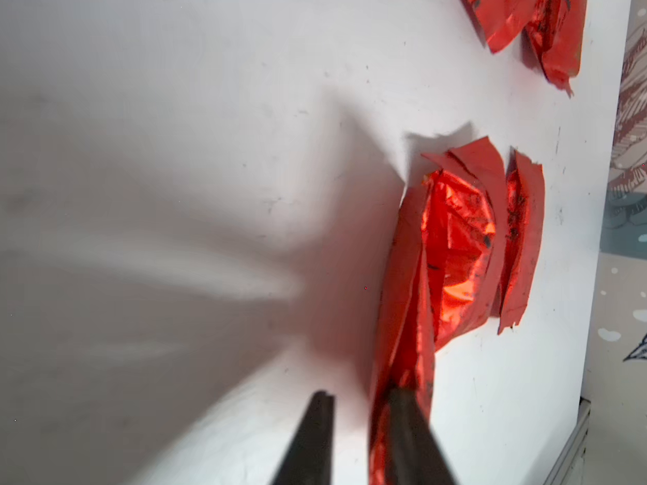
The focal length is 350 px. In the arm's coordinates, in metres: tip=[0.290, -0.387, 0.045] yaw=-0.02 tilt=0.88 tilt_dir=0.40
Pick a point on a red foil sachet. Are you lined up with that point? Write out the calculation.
Red foil sachet: at (452, 281)
Spot straight below the gripper: (366, 403)
Gap right in the picture ≈ 0.056 m
Gap up in the picture ≈ 0.016 m
Picture right, in the arm's axes = (cos(yaw), sin(yaw)) = (cos(-0.02), sin(-0.02)) = (1.000, -0.020)
Picture up, in the arm's axes = (-sin(yaw), cos(yaw)) = (0.020, 1.000)
Move = gap right × picture right + gap up × picture up = 0.056 × (1.000, -0.020) + 0.016 × (0.020, 1.000) = (0.056, 0.015) m
New position = tip + move = (0.290, -0.387) + (0.056, 0.015) = (0.346, -0.372) m
Length of the move = √(0.056² + 0.015²) = 0.058 m
Lined up (within 0.02 m)? 0.058 ≥ 0.02, so no
